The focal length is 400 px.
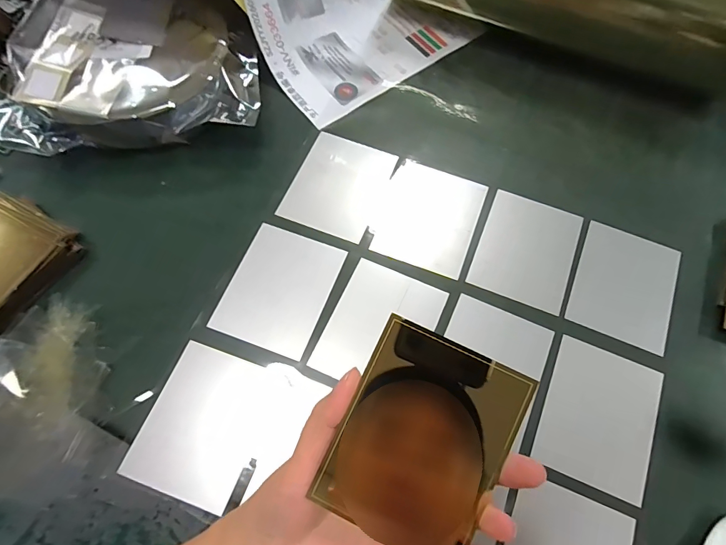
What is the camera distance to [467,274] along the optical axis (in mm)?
332

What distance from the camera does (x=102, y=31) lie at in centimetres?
38.8

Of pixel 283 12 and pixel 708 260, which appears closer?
pixel 708 260

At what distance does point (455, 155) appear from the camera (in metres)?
0.38

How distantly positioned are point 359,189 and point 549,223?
0.17 m

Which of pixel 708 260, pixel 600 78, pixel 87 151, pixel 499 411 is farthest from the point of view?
pixel 600 78

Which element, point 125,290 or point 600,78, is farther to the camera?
point 600,78

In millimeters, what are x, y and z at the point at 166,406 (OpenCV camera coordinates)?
(-144, 99, 303)

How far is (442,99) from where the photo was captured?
41.0 centimetres

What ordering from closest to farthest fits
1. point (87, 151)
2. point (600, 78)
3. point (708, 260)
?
1. point (708, 260)
2. point (87, 151)
3. point (600, 78)

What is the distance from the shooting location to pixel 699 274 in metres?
0.32

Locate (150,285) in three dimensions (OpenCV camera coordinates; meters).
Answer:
(-0.171, 0.011, 0.339)

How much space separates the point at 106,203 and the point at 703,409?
20.10 inches

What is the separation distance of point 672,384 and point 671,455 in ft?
0.17

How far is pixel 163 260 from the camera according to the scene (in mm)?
348

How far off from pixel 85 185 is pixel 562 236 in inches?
16.50

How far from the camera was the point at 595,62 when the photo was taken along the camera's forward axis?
426mm

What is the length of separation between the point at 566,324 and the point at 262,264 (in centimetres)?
25.9

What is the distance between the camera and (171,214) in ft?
1.20

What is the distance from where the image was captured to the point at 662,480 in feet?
0.86

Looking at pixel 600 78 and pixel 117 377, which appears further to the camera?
pixel 600 78

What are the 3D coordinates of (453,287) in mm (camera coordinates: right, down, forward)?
(76, 12, 330)

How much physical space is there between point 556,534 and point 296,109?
42.7cm
